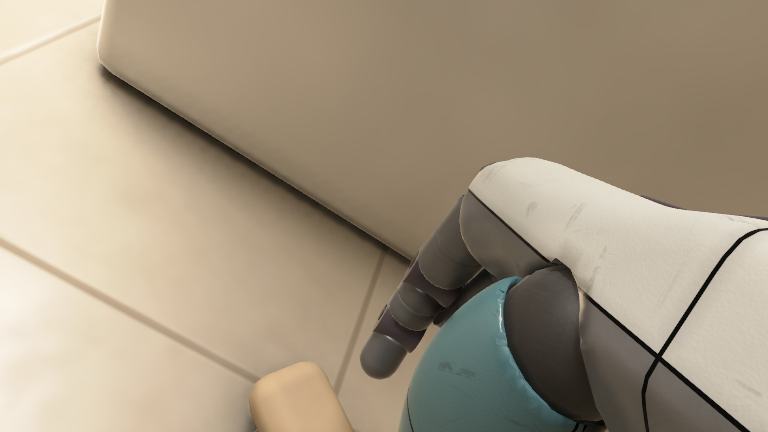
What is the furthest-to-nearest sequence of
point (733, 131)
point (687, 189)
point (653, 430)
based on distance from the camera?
point (687, 189), point (733, 131), point (653, 430)

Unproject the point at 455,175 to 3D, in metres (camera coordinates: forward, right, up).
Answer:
(0.348, 0.051, 0.029)

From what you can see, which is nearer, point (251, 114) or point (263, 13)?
point (263, 13)

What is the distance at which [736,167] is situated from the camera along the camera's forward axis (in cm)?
29.8

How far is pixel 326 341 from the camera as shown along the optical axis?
33.0 cm

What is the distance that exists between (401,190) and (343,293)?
0.088m

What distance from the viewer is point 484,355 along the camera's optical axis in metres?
0.096

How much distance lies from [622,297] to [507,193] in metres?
0.052

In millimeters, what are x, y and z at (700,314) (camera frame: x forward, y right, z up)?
(70, 45, -14)

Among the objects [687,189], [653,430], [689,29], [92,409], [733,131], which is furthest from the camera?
[687,189]

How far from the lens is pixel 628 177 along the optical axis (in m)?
0.318

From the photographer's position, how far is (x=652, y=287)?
0.256 ft

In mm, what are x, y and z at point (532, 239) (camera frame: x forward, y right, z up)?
(108, 33, -5)

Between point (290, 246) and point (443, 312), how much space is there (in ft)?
0.602

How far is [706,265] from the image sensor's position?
0.073m

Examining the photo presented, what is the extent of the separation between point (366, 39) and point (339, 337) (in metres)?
0.196

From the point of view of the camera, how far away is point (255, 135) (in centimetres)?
36.7

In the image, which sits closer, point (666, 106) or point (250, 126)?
point (666, 106)

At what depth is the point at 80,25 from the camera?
39.0cm

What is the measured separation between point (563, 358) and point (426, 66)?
0.247 metres

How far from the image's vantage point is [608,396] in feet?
0.259

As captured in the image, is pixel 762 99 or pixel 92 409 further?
pixel 762 99

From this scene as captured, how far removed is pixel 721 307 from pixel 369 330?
30.0 cm
